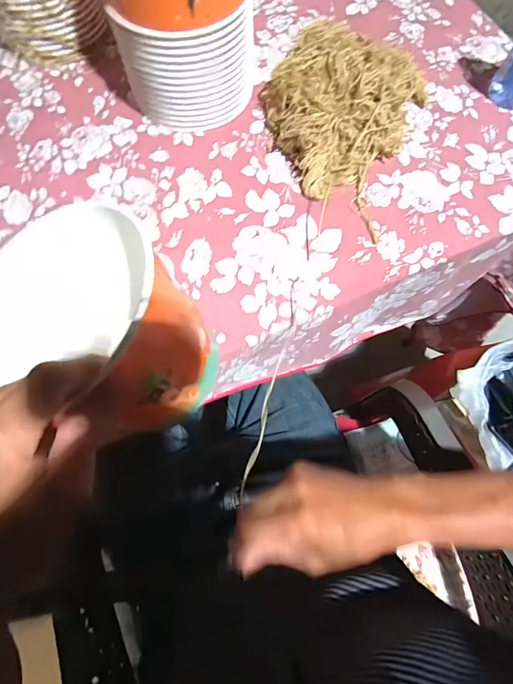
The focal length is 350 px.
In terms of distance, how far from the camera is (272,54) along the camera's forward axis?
0.53 metres

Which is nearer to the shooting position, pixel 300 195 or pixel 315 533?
pixel 315 533

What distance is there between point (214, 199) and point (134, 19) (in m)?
0.19

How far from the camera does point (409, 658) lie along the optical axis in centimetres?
21.7

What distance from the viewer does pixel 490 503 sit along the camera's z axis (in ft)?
0.96

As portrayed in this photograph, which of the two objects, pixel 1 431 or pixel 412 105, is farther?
pixel 412 105

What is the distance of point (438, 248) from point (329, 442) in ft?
1.09

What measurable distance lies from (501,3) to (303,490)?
218.0 centimetres

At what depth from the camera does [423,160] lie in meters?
0.47

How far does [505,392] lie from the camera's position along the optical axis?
63.9 centimetres

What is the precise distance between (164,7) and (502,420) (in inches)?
31.06

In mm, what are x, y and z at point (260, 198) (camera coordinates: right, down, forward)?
(5, -179, 444)

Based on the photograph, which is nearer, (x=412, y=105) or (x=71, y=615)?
(x=71, y=615)

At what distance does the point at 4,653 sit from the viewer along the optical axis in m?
0.24

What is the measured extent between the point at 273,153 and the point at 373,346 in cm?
91.4

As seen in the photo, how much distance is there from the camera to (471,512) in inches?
11.34

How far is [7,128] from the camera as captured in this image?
0.48m

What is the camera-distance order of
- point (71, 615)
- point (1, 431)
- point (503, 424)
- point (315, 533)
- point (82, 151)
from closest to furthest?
1. point (1, 431)
2. point (315, 533)
3. point (71, 615)
4. point (82, 151)
5. point (503, 424)

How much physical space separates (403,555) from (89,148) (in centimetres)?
73.6

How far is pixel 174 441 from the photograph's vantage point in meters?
0.57

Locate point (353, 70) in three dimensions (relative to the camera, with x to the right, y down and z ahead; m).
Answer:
(0.112, -0.315, 0.411)

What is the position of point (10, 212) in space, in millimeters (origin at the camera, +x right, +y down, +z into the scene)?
(-299, -158, 432)

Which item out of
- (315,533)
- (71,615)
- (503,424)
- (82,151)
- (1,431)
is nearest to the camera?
(1,431)
